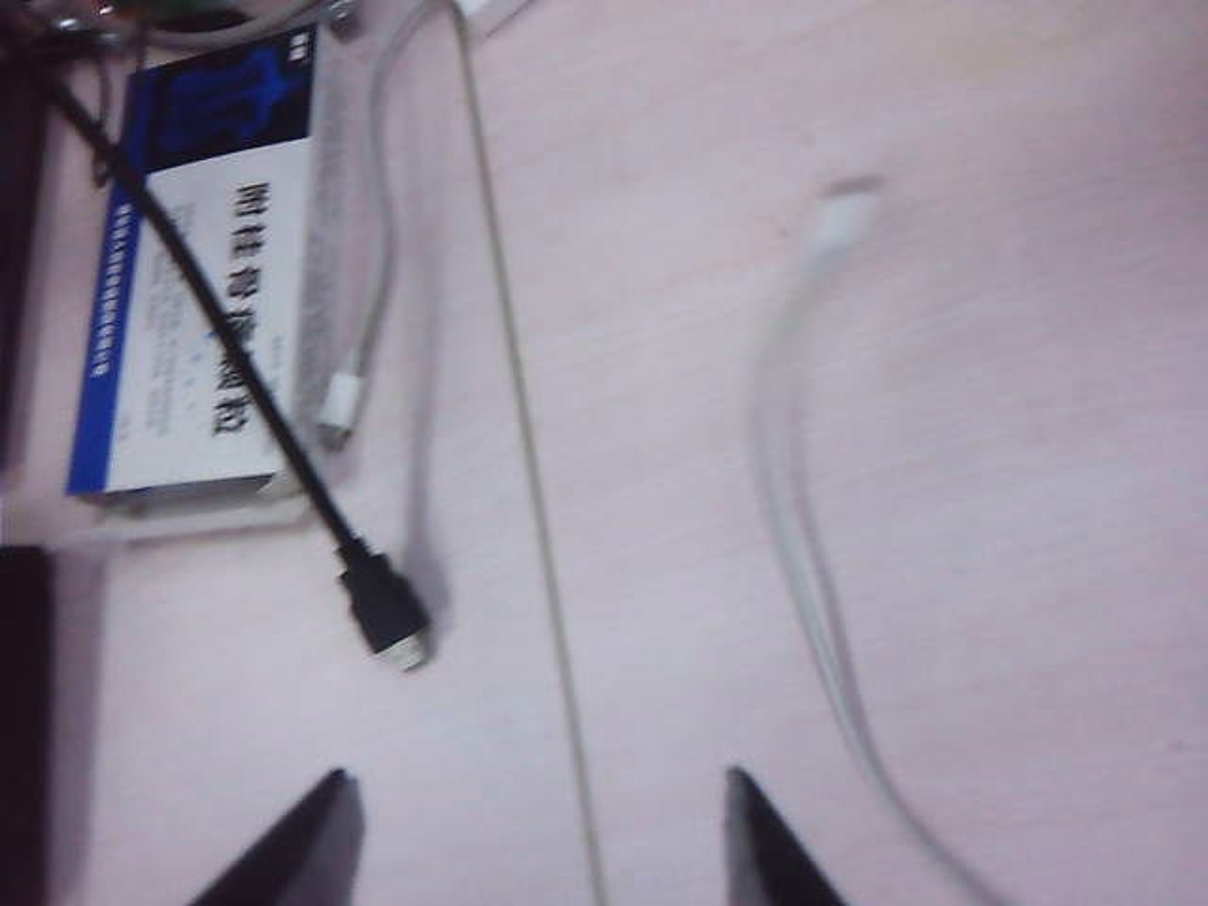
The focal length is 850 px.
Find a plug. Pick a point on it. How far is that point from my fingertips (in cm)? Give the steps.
Where the fingertips would meet: pixel (536, 798), depth ≈ 9.5 cm
Plug: pixel (387, 608), depth ≈ 28.1 cm
Ahead = object depth − fingertip depth = 28.1 − 9.5 = 18.6 cm
Right of the fingertips ≈ -6.7 cm
Down from the fingertips ≈ 1.2 cm
Straight-line distance = √(ahead² + right² + down²) = √(18.6² + (-6.7)² + 1.2²) = 19.8 cm
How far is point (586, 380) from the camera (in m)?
0.297
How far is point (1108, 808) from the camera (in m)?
0.224
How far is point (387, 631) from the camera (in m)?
0.281
